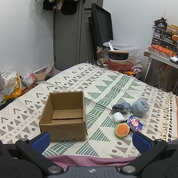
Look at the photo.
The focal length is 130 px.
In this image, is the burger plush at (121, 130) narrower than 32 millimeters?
No.
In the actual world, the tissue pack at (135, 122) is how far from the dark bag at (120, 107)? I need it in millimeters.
My estimate is 92 millimeters.
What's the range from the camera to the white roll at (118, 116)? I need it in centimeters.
Roughly 51.8 centimeters.
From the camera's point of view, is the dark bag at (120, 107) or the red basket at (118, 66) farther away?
The red basket is farther.
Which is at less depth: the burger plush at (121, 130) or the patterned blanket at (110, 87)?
The burger plush is nearer the lens.
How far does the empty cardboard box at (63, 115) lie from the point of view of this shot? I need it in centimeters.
It's roughly 55.3 centimeters from the lens.
